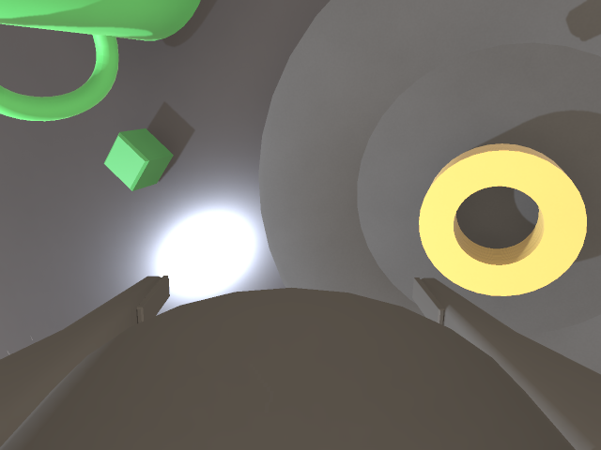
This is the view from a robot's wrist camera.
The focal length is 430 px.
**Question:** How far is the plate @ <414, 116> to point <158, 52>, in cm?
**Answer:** 14 centimeters

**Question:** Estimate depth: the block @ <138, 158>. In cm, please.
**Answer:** 22 centimeters

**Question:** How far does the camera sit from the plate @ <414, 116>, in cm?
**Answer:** 19 centimeters

